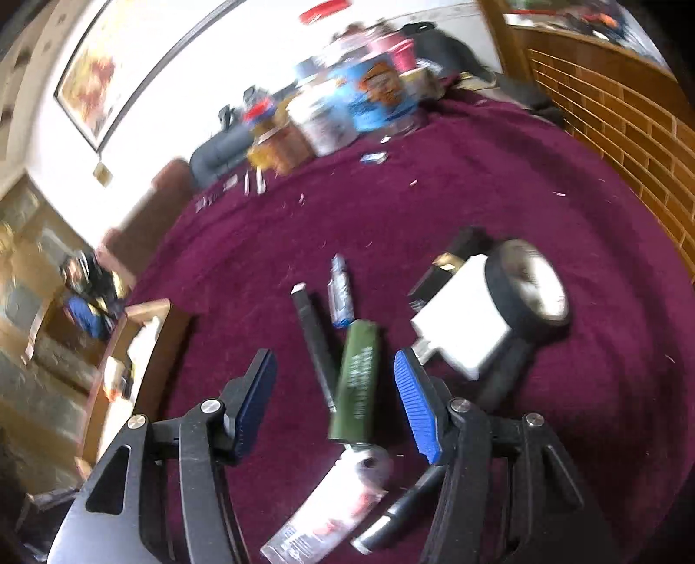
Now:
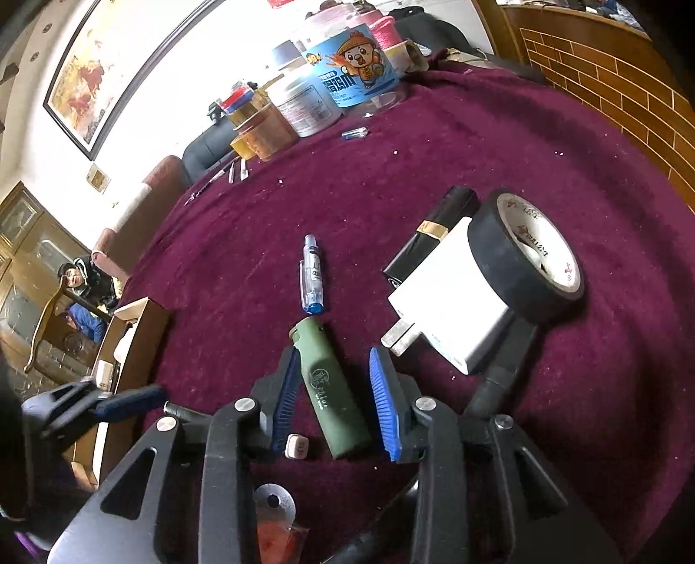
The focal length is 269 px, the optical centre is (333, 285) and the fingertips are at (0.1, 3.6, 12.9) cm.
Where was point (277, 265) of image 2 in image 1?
[305, 280]
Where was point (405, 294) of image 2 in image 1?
[427, 317]
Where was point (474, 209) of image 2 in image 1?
[484, 246]
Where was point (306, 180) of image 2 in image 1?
[328, 201]
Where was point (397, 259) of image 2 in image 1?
[420, 285]
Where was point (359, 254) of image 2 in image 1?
[383, 277]
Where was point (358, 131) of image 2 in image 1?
[377, 156]
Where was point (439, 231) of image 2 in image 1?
[455, 261]
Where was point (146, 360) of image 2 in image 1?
[168, 360]
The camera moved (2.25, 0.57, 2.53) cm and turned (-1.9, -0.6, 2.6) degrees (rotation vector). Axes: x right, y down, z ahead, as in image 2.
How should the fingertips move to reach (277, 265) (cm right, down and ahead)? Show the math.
Match in image 1: (305, 280)
Lens distortion: small
With the camera's turn undone = (305, 280) rotated by (1.9, 0.6, -2.6) degrees = (307, 272)
Disparity in x = 307 − 277 = 30 px
Pixels from centre = 307 − 333 = -26 px
Depth = (focal length × move right − pixels from centre × move ahead) / disparity = (269 × 2.25 − (-26) × 2.53) / 30 = (605.25 − (-65.78)) / 30 = 671.03 / 30 = 22.4 cm
Right of the camera = (x − centre x) × depth / focal length = (277 − 333) × 22.4 / 269 = -4.7 cm
Down from the camera = (y − centre y) × depth / focal length = (265 − 285) × 22.4 / 269 = -1.7 cm
Offset = (right, down, depth) − fingertips = (-4.7, -1.7, 22.4) − (0.1, 3.6, 12.9) = (-4.8, -5.3, 9.5) cm
If I closed now, would that point be between the fingertips? no
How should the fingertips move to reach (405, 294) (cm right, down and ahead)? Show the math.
Match in image 1: (427, 317)
Lens distortion: too large to triangulate
Depth by eye ≈ 11.2 cm
Right of the camera = (x − centre x) × depth / focal length = (405 − 333) × 11.2 / 269 = 3.0 cm
Down from the camera = (y − centre y) × depth / focal length = (294 − 285) × 11.2 / 269 = 0.4 cm
Offset = (right, down, depth) − fingertips = (3.0, 0.4, 11.2) − (0.1, 3.6, 12.9) = (2.9, -3.2, -1.7) cm
If I closed now, would that point be between the fingertips? no
